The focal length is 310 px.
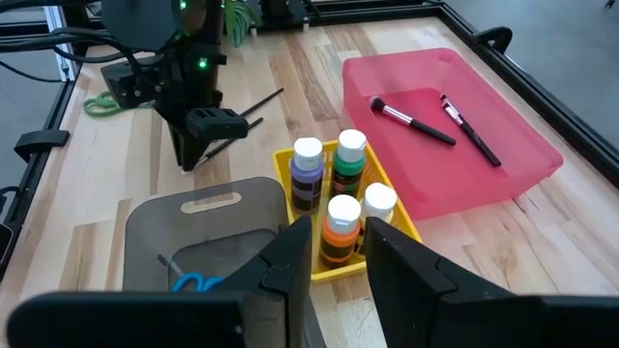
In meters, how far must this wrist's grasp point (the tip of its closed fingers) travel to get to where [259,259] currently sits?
0.042

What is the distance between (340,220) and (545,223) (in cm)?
28.6

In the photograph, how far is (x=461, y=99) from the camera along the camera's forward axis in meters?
0.487

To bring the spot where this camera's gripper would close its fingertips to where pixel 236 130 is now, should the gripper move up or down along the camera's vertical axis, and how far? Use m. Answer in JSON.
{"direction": "up", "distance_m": 0.064}

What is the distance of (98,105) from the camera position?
0.480 metres

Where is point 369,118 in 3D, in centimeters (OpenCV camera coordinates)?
(7.6, -7.2, 40.0)

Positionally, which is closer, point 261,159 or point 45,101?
point 261,159

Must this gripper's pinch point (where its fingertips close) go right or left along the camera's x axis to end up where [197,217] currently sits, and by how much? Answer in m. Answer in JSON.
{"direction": "left", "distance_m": 0.123}

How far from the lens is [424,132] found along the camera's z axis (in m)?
0.467

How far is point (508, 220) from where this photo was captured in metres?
0.377

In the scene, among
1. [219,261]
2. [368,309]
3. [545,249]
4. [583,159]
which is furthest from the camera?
[583,159]

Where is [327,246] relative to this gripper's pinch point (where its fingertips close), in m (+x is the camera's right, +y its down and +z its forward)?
(0.005, 0.045, 0.171)

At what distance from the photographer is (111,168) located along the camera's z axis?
1.332 ft

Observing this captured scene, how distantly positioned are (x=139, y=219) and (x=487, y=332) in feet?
0.961

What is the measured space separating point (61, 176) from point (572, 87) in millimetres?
2795

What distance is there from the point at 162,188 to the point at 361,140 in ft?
0.826

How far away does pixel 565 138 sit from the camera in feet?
1.533

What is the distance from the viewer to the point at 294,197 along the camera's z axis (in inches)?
13.56

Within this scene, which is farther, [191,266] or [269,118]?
[269,118]

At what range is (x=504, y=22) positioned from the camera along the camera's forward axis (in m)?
2.705

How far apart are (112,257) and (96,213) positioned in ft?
0.221

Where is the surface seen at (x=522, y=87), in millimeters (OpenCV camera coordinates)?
(360, -148, 528)

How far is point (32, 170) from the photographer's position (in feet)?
1.312

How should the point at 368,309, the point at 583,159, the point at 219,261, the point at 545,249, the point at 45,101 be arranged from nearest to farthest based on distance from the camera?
1. the point at 368,309
2. the point at 219,261
3. the point at 545,249
4. the point at 583,159
5. the point at 45,101

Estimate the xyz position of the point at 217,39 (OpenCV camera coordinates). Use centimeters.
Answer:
(-9.9, -14.5, 33.4)

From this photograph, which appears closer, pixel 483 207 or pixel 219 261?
pixel 219 261

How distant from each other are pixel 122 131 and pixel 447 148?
0.467 metres
